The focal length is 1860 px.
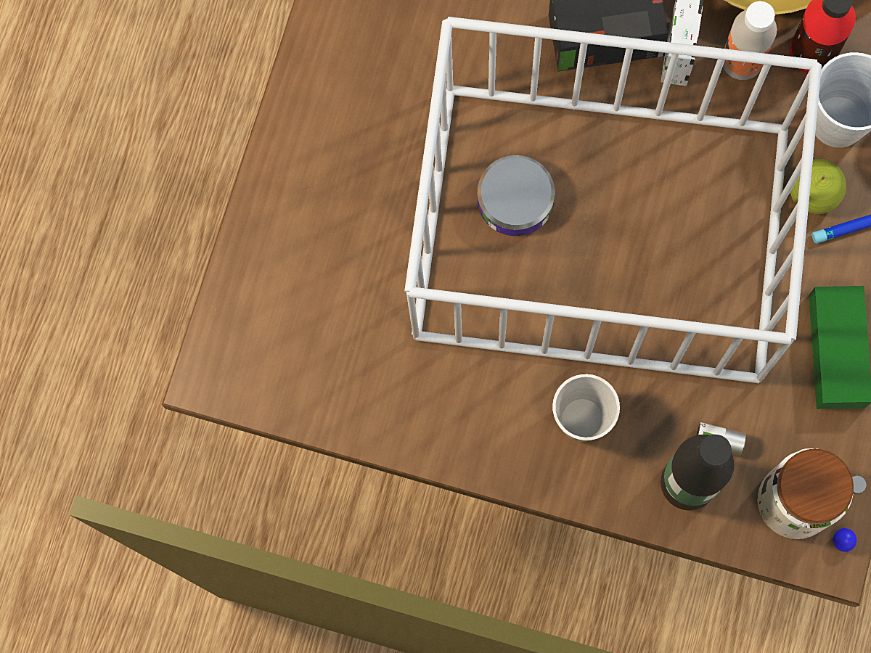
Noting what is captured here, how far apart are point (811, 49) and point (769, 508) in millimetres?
507

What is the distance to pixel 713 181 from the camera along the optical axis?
2068 mm

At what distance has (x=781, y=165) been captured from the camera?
2.035m

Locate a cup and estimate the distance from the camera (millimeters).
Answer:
[844,100], 2081 millimeters

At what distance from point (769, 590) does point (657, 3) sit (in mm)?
1139

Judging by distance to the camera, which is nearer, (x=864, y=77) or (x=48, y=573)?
(x=864, y=77)

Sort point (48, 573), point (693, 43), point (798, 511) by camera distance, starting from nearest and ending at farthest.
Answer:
point (798, 511) → point (693, 43) → point (48, 573)

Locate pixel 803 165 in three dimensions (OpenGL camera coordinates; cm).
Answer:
(36.5, 16.0, -184.7)

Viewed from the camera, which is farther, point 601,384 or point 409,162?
point 409,162

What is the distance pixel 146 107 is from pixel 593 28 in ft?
3.905

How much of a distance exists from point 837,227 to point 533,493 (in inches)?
17.53

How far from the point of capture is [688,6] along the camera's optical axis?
2025 mm

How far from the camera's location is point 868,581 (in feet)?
9.330

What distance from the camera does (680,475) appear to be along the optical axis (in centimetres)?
185.2

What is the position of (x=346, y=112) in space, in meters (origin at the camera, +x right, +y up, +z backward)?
(-0.100, 0.241, -2.094)

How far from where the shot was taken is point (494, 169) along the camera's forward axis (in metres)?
2.039

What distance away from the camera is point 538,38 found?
189.4 centimetres

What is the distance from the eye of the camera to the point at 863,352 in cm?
198.4
